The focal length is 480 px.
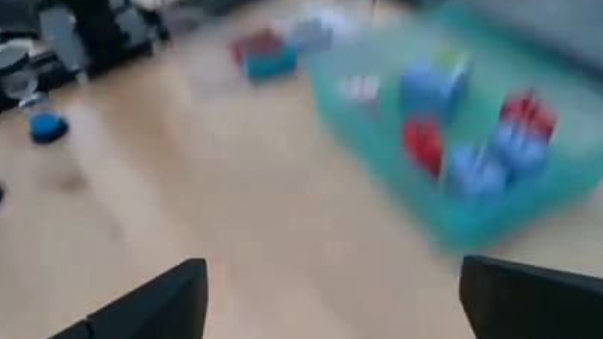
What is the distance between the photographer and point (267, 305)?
369mm

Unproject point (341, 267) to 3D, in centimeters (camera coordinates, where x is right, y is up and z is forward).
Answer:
(3.2, -8.0, 38.9)

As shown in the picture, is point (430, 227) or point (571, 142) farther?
point (571, 142)

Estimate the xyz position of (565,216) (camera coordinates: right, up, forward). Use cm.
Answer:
(22.1, -4.0, 40.2)

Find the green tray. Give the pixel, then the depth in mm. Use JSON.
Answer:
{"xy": [476, 128], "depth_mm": 493}

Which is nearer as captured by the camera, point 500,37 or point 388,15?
point 500,37

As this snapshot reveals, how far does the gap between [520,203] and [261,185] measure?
0.748 feet

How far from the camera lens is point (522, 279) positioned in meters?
0.083

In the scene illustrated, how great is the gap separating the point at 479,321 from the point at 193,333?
58mm

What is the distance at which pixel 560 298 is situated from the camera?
2.94 inches

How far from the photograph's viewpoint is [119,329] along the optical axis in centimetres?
6.9

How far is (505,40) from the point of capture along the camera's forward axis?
487 millimetres

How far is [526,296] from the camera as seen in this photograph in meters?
0.081

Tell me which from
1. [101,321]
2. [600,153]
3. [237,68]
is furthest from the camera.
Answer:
[237,68]

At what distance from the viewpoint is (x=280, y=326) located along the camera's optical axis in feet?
1.164

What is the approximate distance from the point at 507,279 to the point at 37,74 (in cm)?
66.1

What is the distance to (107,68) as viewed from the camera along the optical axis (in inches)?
25.58

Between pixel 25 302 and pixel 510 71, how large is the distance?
49.8cm
